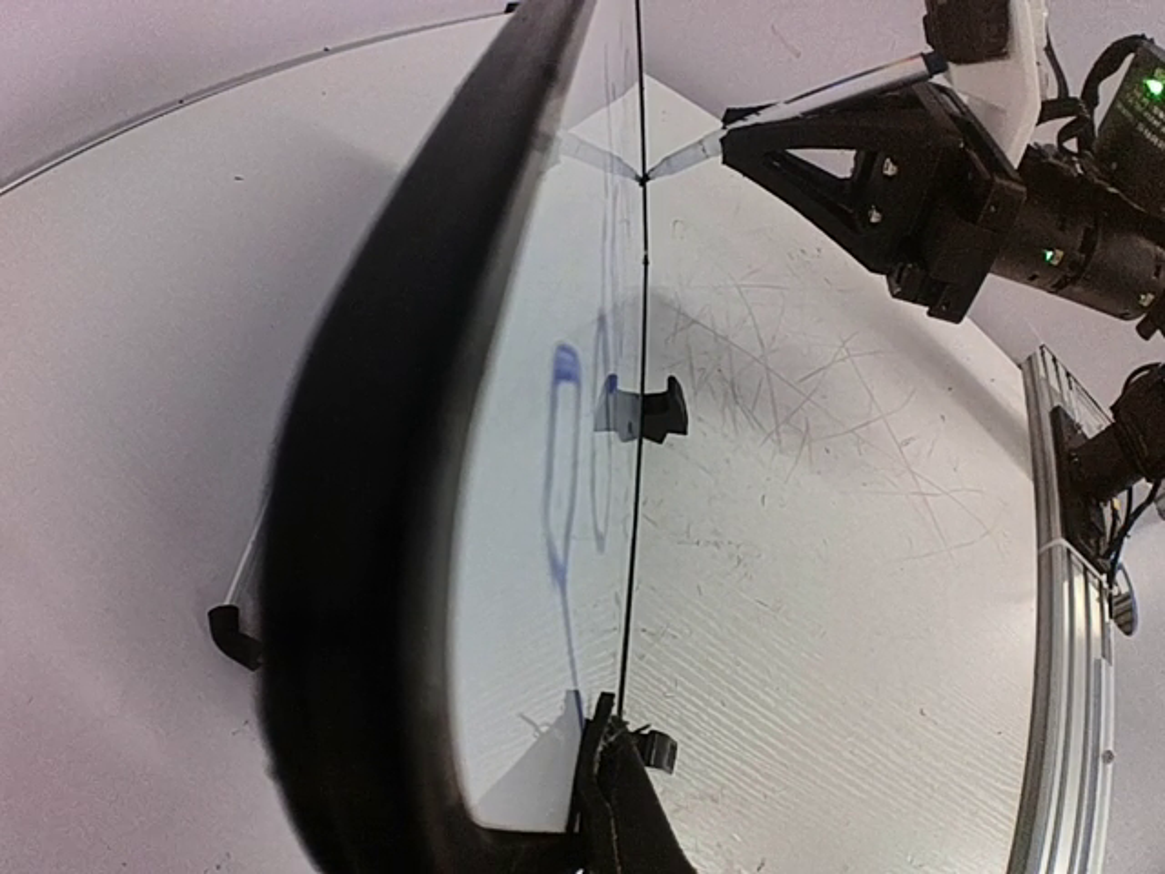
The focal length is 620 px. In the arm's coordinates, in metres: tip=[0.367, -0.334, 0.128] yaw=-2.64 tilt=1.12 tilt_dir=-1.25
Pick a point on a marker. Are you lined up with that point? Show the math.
Marker: pixel (920, 68)
Going straight down, the gripper lands at: (444, 781)
Error right in the image ~ 0.108 m
Error up in the image ~ 0.197 m
Image right, in the arm's axes = (cos(yaw), sin(yaw)) = (cos(-2.64), sin(-2.64)) = (-0.877, -0.481)
Image up, in the arm's axes = (-sin(yaw), cos(yaw)) = (0.481, -0.877)
Move = error right * image right + error up * image up = 0.108 * (-0.877, -0.481) + 0.197 * (0.481, -0.877) = (0.000, -0.225) m
New position = tip + move = (0.367, -0.334) + (0.000, -0.225) = (0.367, -0.559) m
Length of the move = sqrt(0.000**2 + (-0.225)**2) = 0.225 m
Lined up (within 0.02 m)? 0.225 >= 0.02, so no
